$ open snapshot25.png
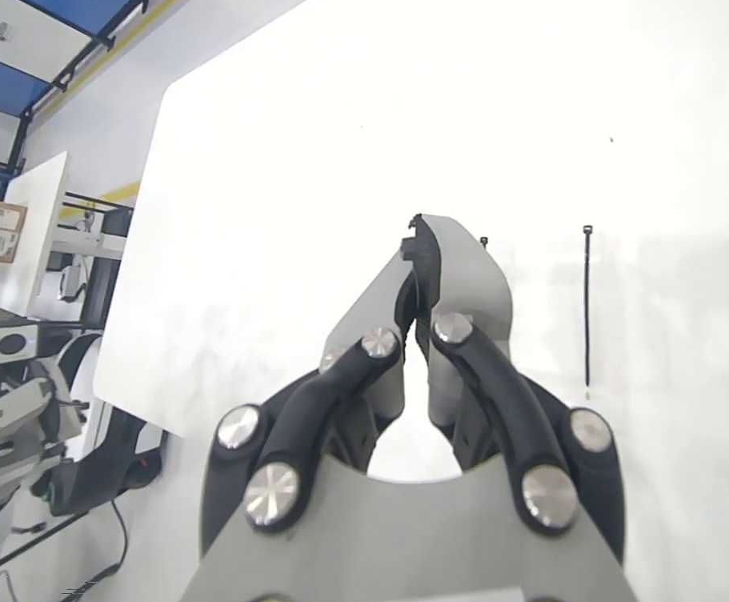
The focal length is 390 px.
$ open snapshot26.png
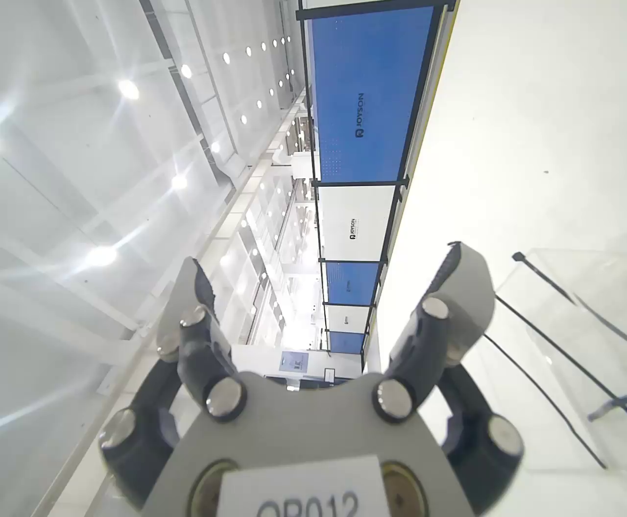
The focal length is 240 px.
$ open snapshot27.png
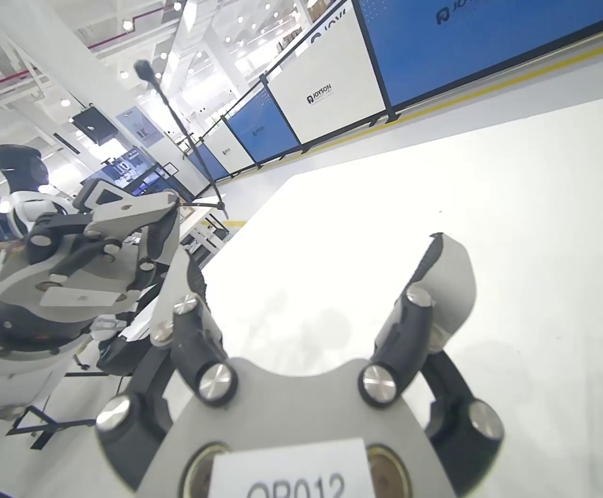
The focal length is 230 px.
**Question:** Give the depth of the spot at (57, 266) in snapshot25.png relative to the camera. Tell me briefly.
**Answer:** Maybe 263cm.

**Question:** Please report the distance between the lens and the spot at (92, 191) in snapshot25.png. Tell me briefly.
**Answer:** Depth: 297cm.

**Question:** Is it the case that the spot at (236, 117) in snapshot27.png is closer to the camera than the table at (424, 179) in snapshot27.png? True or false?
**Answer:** false

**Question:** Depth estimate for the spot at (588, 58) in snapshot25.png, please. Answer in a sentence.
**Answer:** The camera is 22cm from the spot at (588, 58) in snapshot25.png.

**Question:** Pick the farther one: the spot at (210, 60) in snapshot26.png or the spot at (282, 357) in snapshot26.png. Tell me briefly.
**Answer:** The spot at (282, 357) in snapshot26.png, by depth.

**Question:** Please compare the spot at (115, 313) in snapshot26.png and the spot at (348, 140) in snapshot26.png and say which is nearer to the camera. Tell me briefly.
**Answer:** the spot at (348, 140) in snapshot26.png

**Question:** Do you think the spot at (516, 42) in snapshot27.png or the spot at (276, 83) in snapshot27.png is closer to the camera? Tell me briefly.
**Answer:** The spot at (516, 42) in snapshot27.png, it seems.

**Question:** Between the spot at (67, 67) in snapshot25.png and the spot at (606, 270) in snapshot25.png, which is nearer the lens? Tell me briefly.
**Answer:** The spot at (606, 270) in snapshot25.png, I think.

